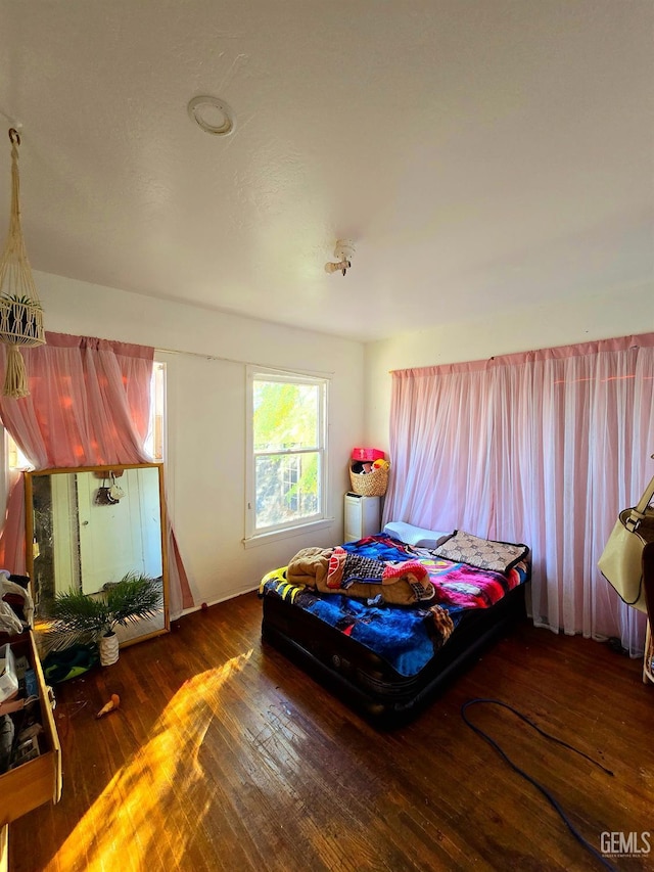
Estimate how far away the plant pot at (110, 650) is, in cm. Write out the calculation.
Edge pixels: (108, 635), (110, 666)
Physical span ≈ 20.0 cm
Span in pixels = √((110 − 108)² + (666 − 635)²) = 31 px
Focal length ≈ 350 px
Depth = focal length × physical span ÷ span in pixels = 350 × 20.0 ÷ 31 = 225.8 cm
